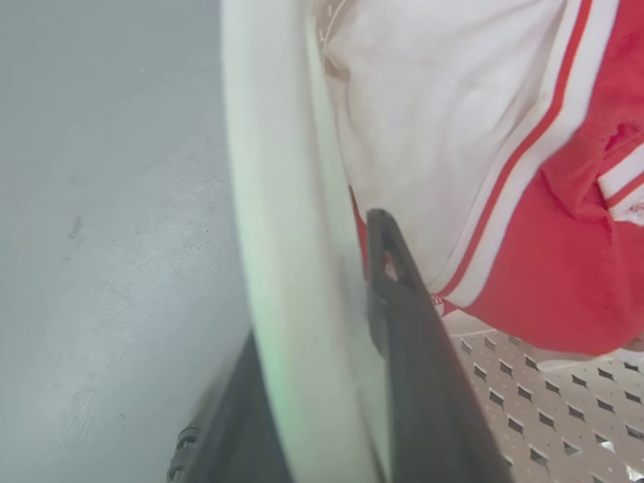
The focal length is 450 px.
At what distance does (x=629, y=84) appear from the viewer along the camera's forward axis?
0.160 metres

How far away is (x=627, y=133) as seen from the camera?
0.165 m

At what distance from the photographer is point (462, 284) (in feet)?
0.622

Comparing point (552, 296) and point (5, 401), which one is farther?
point (5, 401)

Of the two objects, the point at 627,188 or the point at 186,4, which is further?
the point at 186,4

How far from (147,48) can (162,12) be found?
0.105 feet

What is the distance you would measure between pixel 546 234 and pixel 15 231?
0.398 m

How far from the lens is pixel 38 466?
40.9cm

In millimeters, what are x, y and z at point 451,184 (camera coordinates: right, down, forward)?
(53, -23, 178)

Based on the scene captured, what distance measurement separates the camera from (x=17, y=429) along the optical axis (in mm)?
403

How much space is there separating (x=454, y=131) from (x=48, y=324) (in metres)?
0.369

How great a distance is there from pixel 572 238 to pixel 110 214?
1.126 feet

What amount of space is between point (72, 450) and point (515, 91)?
0.439 metres

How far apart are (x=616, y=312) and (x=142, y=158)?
0.348m

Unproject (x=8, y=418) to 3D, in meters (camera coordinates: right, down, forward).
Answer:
(-0.258, 0.146, 0.401)

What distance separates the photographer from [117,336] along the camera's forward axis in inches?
15.54

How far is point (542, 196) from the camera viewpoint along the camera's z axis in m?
0.178

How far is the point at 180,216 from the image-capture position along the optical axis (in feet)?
1.227

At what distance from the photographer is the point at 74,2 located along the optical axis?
0.361 meters

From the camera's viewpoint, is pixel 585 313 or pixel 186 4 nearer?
pixel 585 313

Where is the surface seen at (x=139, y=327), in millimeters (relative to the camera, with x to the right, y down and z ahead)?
(-149, 70, 392)
